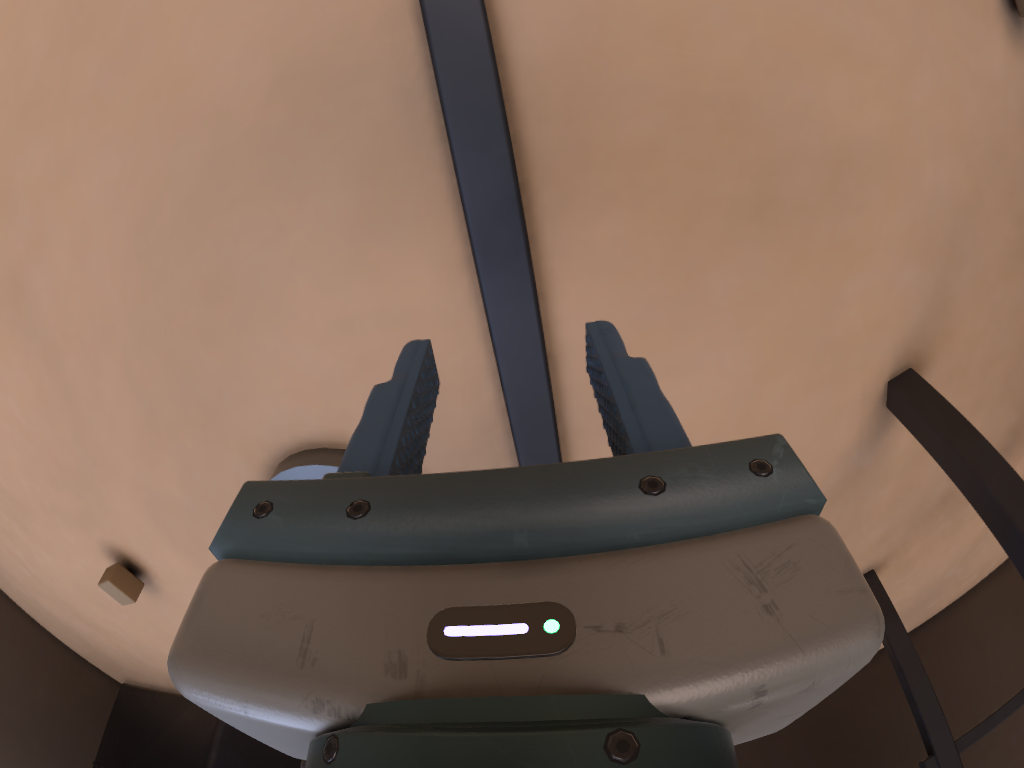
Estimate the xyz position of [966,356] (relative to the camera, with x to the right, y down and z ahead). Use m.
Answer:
(0.411, -0.025, 0.250)

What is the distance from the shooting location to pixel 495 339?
0.752ft

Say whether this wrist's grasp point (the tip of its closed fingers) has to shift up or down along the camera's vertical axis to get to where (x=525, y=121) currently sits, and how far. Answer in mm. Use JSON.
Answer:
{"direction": "up", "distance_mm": 110}

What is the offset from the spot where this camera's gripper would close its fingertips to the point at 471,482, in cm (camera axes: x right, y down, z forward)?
(-0.6, 2.8, -8.8)

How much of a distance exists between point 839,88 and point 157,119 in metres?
0.38

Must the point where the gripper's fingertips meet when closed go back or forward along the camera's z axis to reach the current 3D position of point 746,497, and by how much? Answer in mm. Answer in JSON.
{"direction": "back", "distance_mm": 99}

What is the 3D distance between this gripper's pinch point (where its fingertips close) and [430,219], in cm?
9.1

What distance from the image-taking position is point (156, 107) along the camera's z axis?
0.16 meters

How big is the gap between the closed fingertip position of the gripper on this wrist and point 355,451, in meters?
0.07

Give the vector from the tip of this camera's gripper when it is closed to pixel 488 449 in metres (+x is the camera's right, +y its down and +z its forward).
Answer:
(-0.015, 0.054, 0.121)

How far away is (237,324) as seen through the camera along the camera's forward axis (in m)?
0.23

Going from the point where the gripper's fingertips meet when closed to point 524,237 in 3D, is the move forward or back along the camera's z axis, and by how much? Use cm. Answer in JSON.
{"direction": "forward", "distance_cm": 3.7}

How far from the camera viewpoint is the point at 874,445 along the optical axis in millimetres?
299

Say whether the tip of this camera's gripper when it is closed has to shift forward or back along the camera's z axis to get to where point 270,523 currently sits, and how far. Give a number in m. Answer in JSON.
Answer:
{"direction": "back", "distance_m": 0.093}

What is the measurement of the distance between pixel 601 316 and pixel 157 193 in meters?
0.27

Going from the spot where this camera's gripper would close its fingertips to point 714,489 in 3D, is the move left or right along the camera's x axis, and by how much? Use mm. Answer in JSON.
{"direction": "right", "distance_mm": 34}

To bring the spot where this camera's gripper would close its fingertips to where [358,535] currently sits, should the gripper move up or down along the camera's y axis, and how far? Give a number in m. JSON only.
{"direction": "down", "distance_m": 0.036}

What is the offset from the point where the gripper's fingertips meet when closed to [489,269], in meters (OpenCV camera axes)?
(-0.010, -0.044, 0.045)

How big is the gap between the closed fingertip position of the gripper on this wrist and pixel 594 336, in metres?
0.03

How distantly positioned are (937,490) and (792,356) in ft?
1.23
